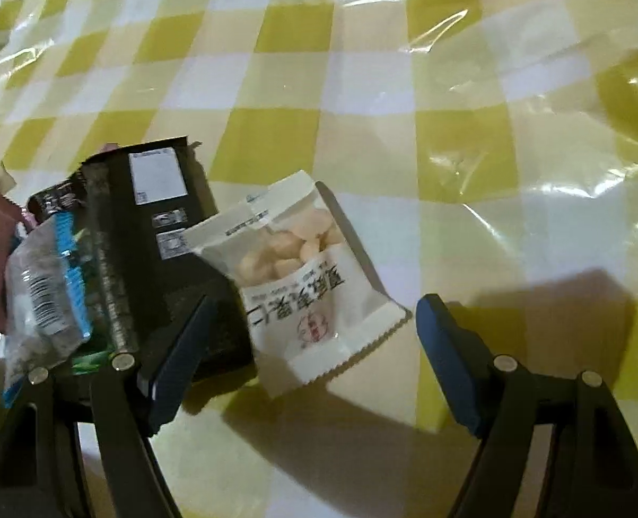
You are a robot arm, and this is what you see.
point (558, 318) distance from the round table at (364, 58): 195 mm.
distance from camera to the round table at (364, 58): 185 mm.
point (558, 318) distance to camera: 128 mm.
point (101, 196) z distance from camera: 132 mm.
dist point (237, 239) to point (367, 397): 87 mm.
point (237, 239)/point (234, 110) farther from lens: Point (234, 110).
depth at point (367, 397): 127 mm.
